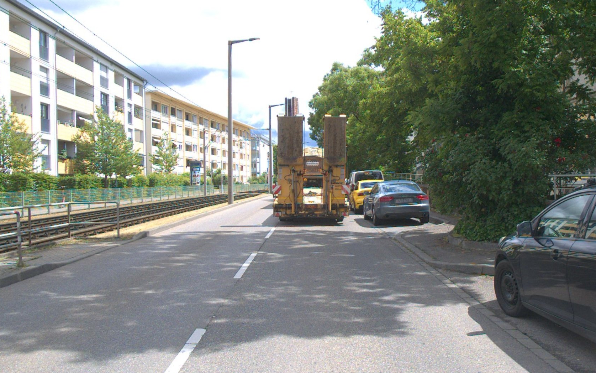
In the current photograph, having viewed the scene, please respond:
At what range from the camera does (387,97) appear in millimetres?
33108

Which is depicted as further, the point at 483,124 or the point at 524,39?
the point at 483,124

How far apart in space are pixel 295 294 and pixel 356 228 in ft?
34.4

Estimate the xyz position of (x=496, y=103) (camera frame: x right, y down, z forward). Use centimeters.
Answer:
(403, -161, 1153)

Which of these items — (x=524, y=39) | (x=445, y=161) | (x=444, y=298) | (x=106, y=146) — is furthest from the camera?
(x=106, y=146)

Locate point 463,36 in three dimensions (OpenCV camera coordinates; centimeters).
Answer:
(368, -316, 1260)

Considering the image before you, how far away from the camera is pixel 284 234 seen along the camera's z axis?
52.2 feet

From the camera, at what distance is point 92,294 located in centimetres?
775

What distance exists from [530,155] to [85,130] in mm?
46915

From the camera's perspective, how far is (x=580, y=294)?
15.9 ft

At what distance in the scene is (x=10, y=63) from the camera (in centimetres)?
4074

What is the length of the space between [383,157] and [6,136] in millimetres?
23182

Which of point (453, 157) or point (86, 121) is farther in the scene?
point (86, 121)

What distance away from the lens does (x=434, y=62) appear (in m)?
12.8

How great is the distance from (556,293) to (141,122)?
227 feet

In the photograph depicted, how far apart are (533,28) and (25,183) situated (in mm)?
33667

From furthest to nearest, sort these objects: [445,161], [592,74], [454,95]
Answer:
[592,74], [454,95], [445,161]

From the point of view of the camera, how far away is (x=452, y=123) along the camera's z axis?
12440mm

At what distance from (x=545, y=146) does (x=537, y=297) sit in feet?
19.0

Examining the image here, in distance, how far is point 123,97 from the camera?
64140 mm

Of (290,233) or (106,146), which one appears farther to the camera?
(106,146)

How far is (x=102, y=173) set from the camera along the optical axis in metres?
50.0

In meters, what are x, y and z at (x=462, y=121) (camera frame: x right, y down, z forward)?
(3.51, -1.33, 12.17)
